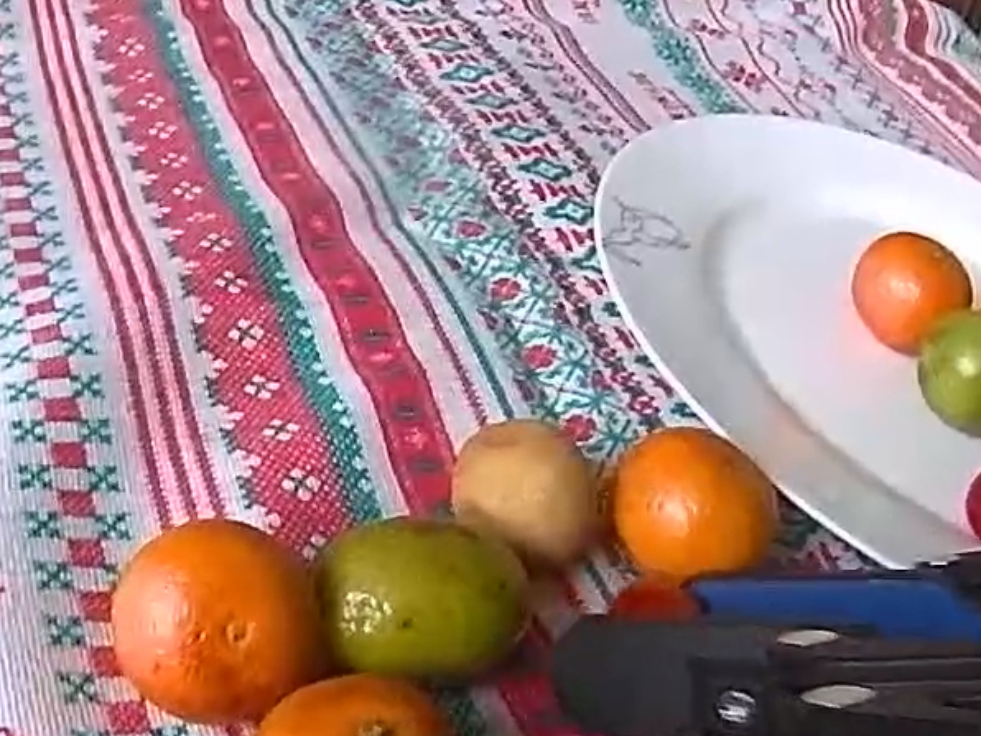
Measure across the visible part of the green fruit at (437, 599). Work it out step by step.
Actual size ≈ 3.3 cm
Endpoints: (320, 593), (527, 604)
Size in the image = √((527 − 320)² + (604 − 593)²) = 207 px
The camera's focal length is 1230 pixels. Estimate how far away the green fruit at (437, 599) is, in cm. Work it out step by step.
Depth = focal length × actual size / size in the image = 1230 × 3.3 / 207 = 19.6 cm
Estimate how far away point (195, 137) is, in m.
0.31
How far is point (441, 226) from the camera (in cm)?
29.5
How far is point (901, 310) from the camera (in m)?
0.28
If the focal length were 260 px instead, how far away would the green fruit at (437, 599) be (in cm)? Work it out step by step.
Depth = focal length × actual size / size in the image = 260 × 3.3 / 207 = 4.1 cm
